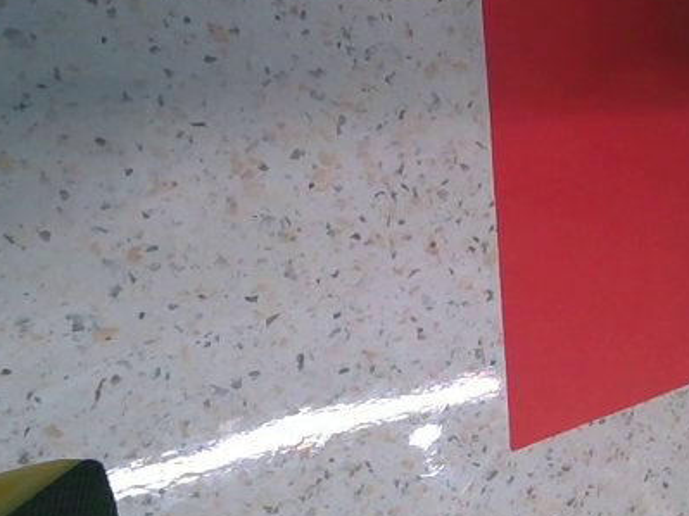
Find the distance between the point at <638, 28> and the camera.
About 19.9 cm.
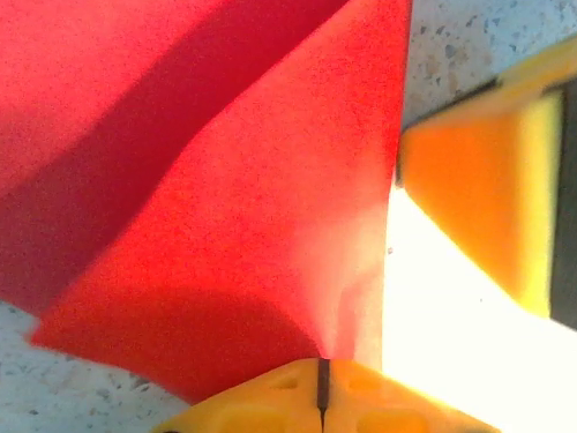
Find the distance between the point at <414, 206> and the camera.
About 9.7 cm.
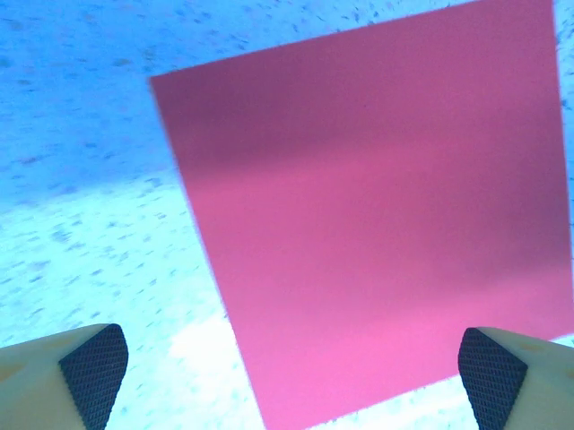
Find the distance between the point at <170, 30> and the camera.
About 14.6 cm.
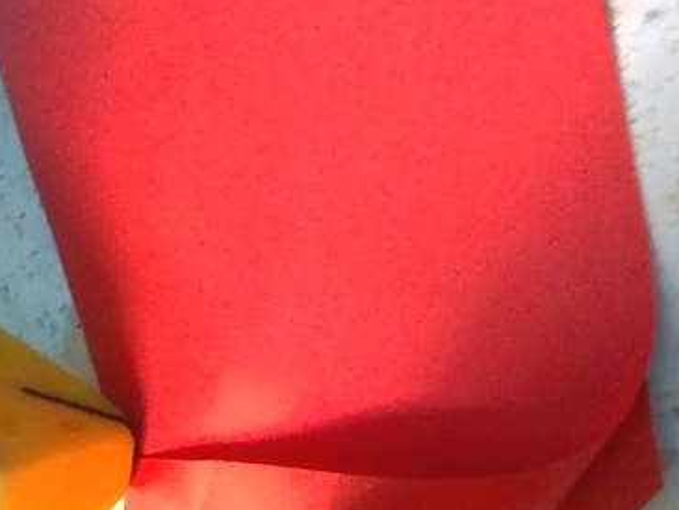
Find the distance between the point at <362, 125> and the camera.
About 9.8 cm.
